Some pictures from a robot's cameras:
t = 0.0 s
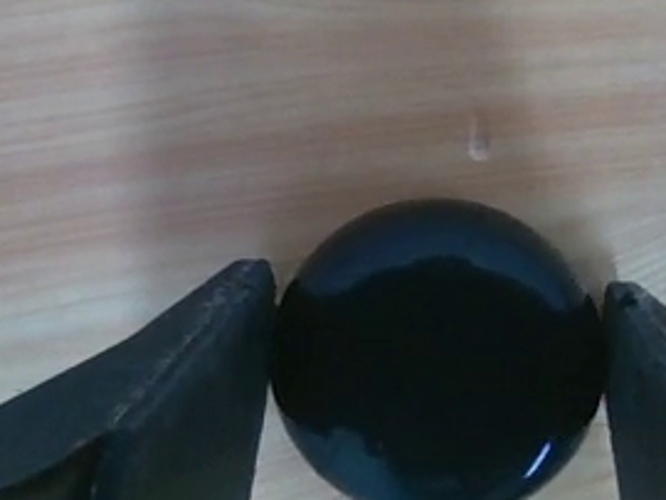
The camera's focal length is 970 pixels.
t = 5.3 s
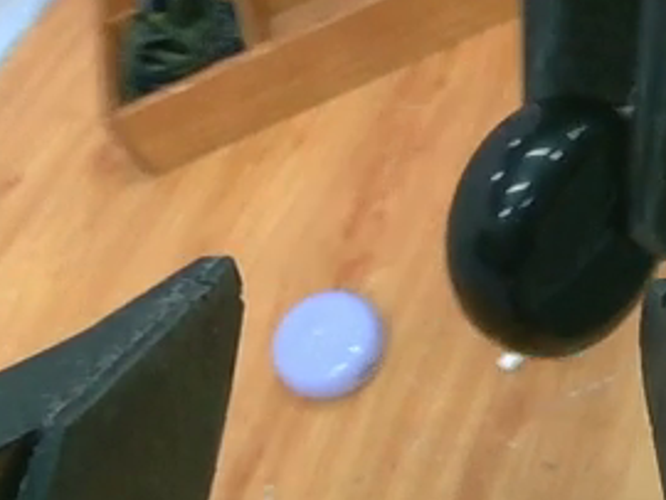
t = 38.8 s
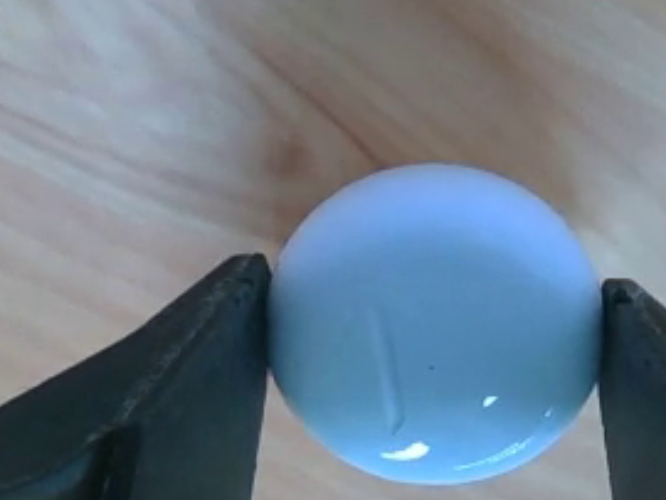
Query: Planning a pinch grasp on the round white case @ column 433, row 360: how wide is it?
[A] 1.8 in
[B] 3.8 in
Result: A
